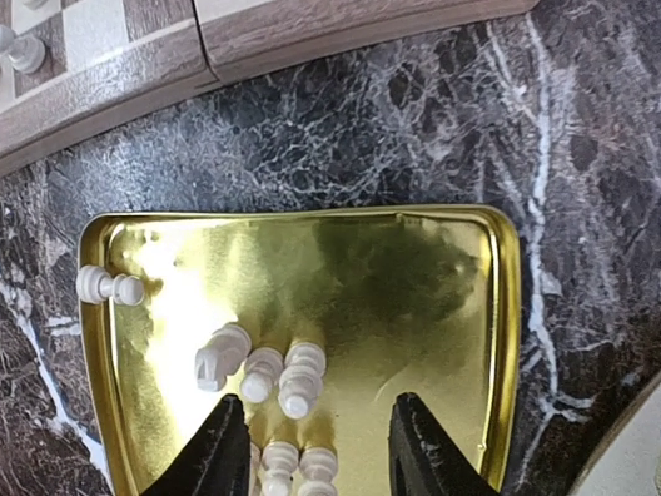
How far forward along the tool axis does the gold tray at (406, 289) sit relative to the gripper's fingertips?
about 69 millimeters
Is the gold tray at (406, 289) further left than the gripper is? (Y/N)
N
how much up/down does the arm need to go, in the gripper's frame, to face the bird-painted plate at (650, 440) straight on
85 millimeters down
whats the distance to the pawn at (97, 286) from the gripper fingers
about 108 millimeters
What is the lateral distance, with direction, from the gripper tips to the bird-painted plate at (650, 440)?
166 millimeters right
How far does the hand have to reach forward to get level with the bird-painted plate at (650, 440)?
about 17 millimeters
